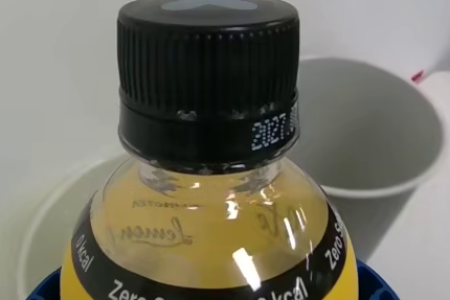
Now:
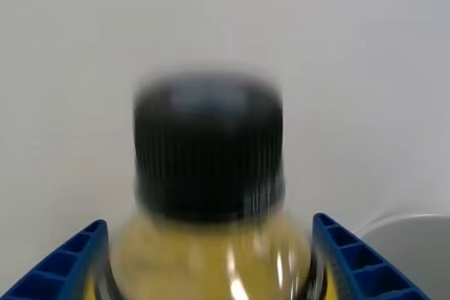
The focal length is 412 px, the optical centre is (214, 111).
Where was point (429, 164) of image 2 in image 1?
[324, 24]
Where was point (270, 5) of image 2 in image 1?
out of view
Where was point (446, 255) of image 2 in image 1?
[334, 93]
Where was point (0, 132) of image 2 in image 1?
out of view
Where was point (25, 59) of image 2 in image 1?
out of view
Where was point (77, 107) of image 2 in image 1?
out of view
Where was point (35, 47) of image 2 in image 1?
out of view
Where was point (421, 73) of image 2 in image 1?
out of view
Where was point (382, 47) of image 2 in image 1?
out of view
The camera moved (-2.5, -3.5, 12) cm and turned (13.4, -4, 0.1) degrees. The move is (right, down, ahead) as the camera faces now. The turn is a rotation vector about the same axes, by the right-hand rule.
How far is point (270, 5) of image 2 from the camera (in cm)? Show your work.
Match in image 1: out of view, so can't triangulate
Estimated depth ≈ 22.3 cm
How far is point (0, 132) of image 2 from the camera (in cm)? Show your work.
Match in image 1: out of view, so can't triangulate
Estimated depth ≈ 17.2 cm
